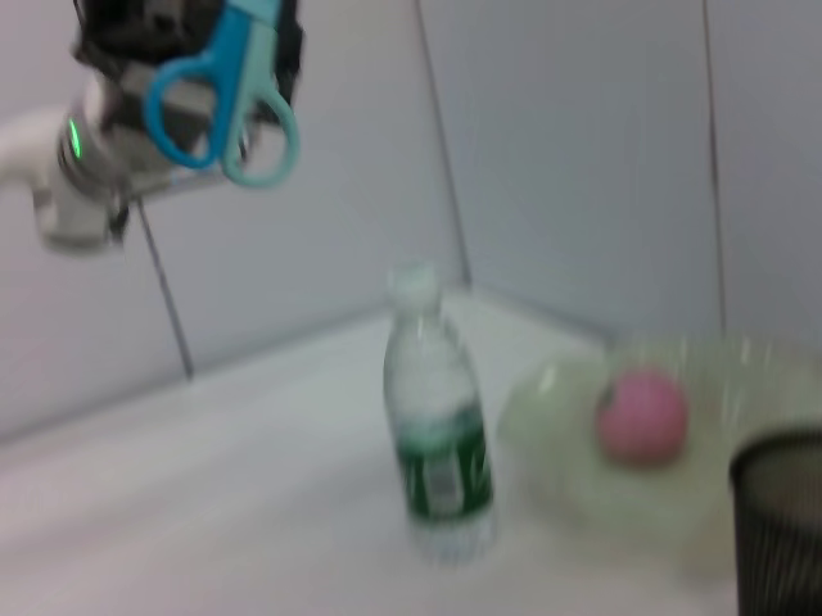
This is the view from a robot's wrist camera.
Estimate the actual length of the bottle.
Roughly 187 mm.
Can I get the width of the peach?
60 mm
How much is the width of the bottle?
Roughly 57 mm.
Which lies at a shorter distance from the camera: the bottle or the plate?
The closer one is the bottle.
